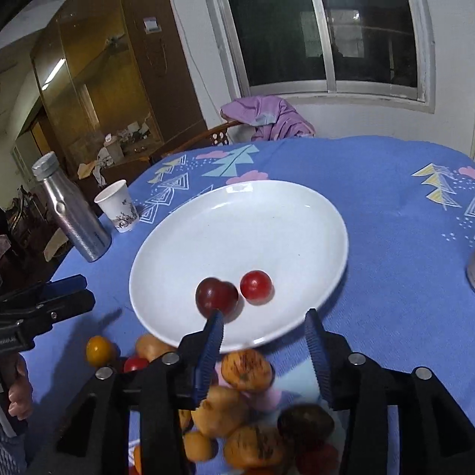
If you cut the photo vertically between the red tomato near (256,284) and the orange near (99,348), would the orange near (99,348) be on the right-hand piece?
=> No.
In a horizontally flipped copy of this image, which side of the orange near (99,348) would the red tomato near (256,284) be on, left or right?
=> Left.
